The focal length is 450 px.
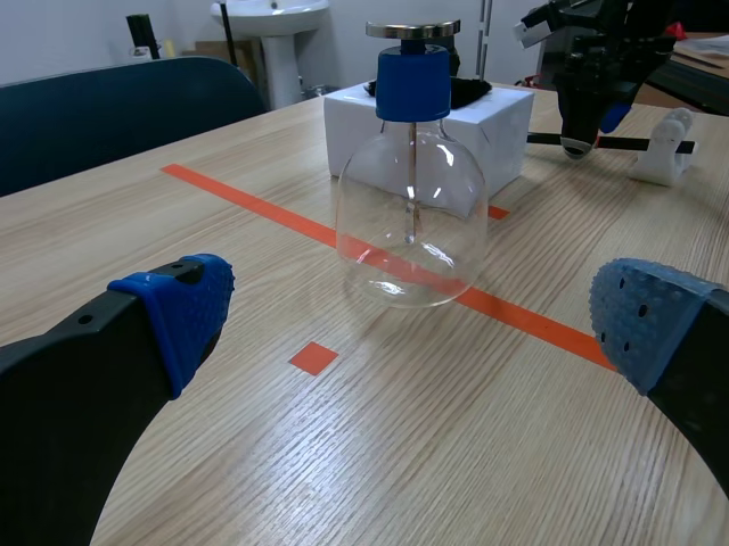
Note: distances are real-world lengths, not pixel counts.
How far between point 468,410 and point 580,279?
14.2 centimetres

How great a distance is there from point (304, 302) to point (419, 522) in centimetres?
15.2

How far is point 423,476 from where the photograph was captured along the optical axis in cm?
19.0

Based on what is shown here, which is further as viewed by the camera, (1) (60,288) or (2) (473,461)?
(1) (60,288)

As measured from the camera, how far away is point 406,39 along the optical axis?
0.675 feet

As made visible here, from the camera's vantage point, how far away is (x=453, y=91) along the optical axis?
38.5 centimetres

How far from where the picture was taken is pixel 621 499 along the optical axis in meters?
0.179

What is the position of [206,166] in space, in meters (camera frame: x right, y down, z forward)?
(-0.171, -0.121, 0.473)

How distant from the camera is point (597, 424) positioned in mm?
208

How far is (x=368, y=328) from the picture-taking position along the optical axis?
265 mm

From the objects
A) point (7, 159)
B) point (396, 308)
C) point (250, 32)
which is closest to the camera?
point (396, 308)

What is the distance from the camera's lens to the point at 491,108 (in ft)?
1.160

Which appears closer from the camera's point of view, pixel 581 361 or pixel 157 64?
pixel 581 361

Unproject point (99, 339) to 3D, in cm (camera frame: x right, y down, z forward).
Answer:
(-4.4, 1.0, 7.2)

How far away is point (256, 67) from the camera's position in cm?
230.0

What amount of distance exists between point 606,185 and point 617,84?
0.093 m

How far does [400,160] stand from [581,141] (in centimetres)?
24.5

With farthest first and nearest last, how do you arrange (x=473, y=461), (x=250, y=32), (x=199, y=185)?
1. (x=250, y=32)
2. (x=199, y=185)
3. (x=473, y=461)

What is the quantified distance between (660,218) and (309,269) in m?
0.291

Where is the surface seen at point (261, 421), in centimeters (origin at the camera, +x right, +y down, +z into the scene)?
(-5.1, 6.7, 21.3)

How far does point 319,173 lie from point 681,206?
331 millimetres

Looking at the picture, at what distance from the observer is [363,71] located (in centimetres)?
245.4
